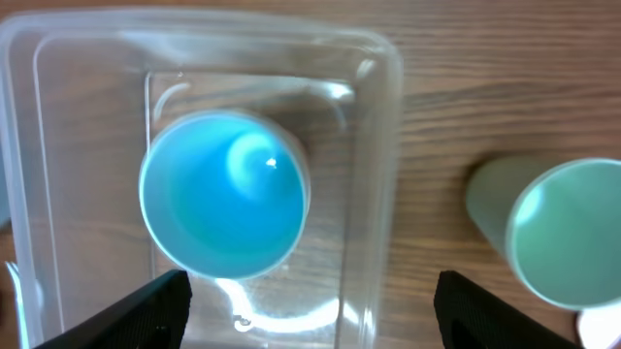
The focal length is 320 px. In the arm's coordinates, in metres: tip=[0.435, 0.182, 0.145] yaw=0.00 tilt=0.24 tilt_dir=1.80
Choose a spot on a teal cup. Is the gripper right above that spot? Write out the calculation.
Teal cup: pixel (210, 183)
Spot straight below the gripper: (319, 180)
Offset right in the picture ≈ -0.064 m
Offset up in the picture ≈ 0.010 m
Picture right, in the arm's axes = (cos(yaw), sin(yaw)) = (cos(0.00), sin(0.00)) = (1.000, 0.000)
Picture up, in the arm's axes = (-sin(yaw), cos(yaw)) = (0.000, 1.000)
Move = offset right · picture right + offset up · picture up = -0.064 · (1.000, 0.000) + 0.010 · (0.000, 1.000) = (-0.064, 0.010) m
Goal = tip + move = (0.435, 0.182) + (-0.064, 0.010) = (0.371, 0.192) m
Length of the move = √((-0.064)² + 0.010²) = 0.065 m
Lined up (within 0.02 m)? 0.065 ≥ 0.02, so no
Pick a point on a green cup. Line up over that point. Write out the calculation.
Green cup: pixel (544, 203)
Spot straight below the gripper: (319, 180)
Offset right in the picture ≈ 0.162 m
Offset up in the picture ≈ -0.011 m
Picture right, in the arm's axes = (cos(yaw), sin(yaw)) = (cos(0.00), sin(0.00)) = (1.000, 0.000)
Picture up, in the arm's axes = (-sin(yaw), cos(yaw)) = (0.000, 1.000)
Move = offset right · picture right + offset up · picture up = 0.162 · (1.000, 0.000) + (-0.011) · (0.000, 1.000) = (0.162, -0.011) m
Goal = tip + move = (0.435, 0.182) + (0.162, -0.011) = (0.597, 0.171) m
Length of the move = √(0.162² + (-0.011)²) = 0.162 m
Already lined up (within 0.02 m)? 0.162 ≥ 0.02, so no
